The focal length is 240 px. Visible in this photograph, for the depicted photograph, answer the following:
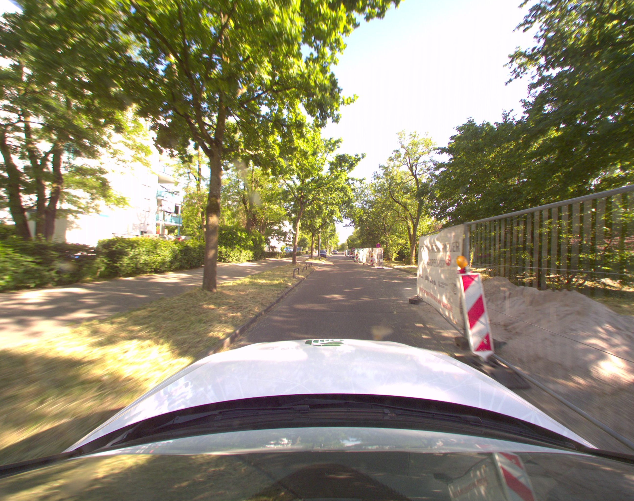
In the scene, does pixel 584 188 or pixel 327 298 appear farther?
pixel 584 188

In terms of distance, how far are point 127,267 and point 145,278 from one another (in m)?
0.71

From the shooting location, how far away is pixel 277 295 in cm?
743

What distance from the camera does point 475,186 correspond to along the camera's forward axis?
1483 centimetres

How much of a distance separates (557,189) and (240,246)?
20.0 metres

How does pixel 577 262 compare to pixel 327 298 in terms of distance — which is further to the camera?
pixel 577 262

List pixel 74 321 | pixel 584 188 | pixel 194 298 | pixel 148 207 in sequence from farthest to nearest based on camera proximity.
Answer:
pixel 148 207
pixel 584 188
pixel 194 298
pixel 74 321

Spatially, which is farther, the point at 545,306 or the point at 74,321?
the point at 545,306

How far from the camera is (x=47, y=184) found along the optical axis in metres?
10.7

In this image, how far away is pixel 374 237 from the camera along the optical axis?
4997 centimetres

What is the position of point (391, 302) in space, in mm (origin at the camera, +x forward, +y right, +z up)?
(7127, 2101, -1575)

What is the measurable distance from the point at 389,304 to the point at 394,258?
32824mm

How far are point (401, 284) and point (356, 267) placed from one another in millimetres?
11582

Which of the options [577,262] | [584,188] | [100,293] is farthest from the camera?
[577,262]

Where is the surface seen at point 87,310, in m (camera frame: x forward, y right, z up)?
(4.93, -4.86, -1.26)

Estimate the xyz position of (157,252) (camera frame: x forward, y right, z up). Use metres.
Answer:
(10.38, -7.17, -0.14)

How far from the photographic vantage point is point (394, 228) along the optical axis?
37.8 m

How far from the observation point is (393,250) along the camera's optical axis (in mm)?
35031

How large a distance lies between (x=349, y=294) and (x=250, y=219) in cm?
1818

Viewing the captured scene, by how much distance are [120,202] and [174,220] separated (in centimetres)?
1821

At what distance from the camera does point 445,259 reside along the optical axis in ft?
96.5

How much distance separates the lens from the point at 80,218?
552 inches

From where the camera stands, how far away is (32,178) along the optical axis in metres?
9.82
